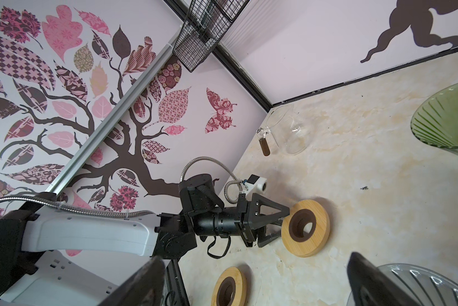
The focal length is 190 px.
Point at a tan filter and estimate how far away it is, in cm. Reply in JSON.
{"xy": [302, 244], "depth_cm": 32.7}
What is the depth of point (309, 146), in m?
0.509
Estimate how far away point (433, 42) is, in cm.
39.3
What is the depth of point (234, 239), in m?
0.517
